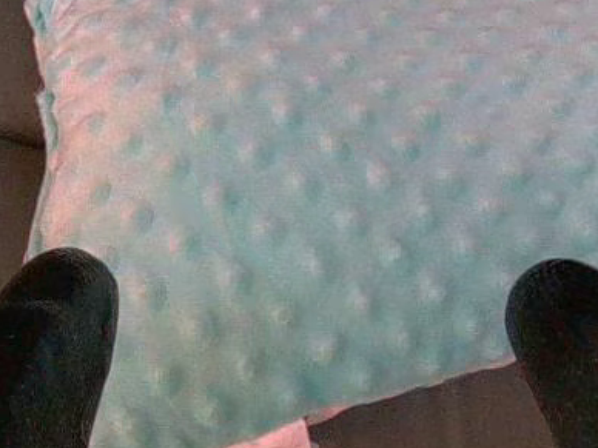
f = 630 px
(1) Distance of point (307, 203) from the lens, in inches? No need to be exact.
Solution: The camera is 8 in from point (307, 203).
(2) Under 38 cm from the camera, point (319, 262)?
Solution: Yes.
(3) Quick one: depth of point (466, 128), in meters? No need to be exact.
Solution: 0.23 m, roughly.
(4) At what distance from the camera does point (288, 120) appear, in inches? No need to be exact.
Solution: Close to 8 in.
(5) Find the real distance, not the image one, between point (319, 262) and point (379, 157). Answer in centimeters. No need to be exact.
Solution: Looks like 4 cm.
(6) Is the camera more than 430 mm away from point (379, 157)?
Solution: No.
